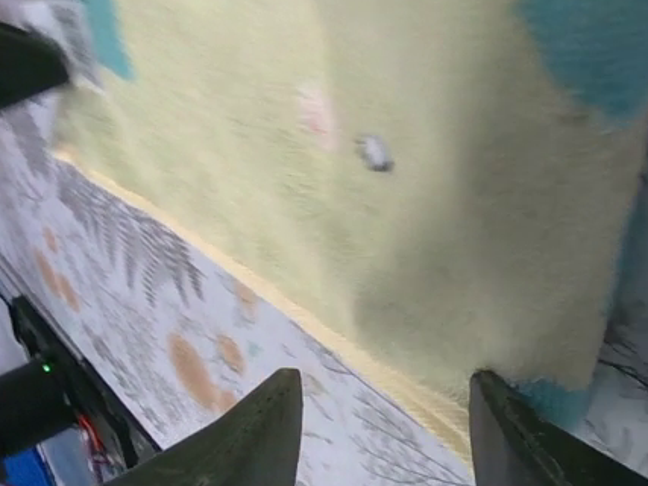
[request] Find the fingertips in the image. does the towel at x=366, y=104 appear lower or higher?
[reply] higher
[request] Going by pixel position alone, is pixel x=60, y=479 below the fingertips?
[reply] yes
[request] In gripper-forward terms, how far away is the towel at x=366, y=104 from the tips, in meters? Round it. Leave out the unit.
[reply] 0.04
